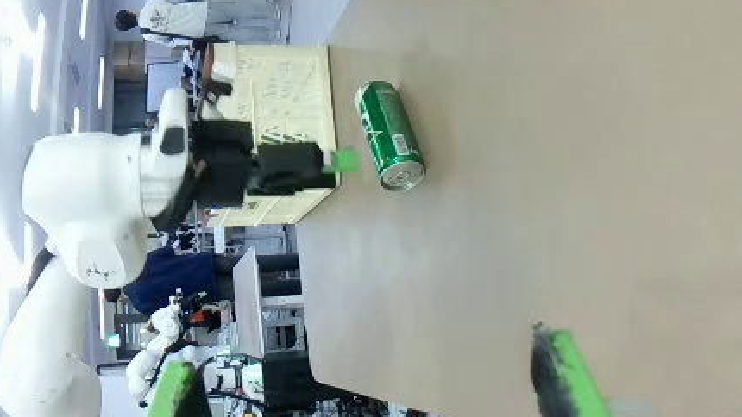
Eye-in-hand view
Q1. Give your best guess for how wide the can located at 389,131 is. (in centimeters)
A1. Around 5.1 cm

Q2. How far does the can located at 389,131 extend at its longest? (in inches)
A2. Around 5.1 in

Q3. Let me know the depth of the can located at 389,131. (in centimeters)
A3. Around 67.1 cm

